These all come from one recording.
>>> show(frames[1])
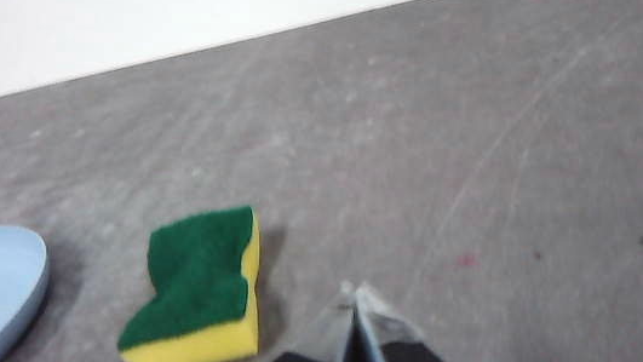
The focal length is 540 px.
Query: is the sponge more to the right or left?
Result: left
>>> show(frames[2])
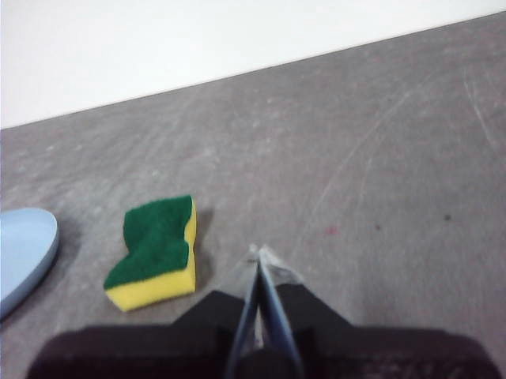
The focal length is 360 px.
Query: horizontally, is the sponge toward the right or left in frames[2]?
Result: left
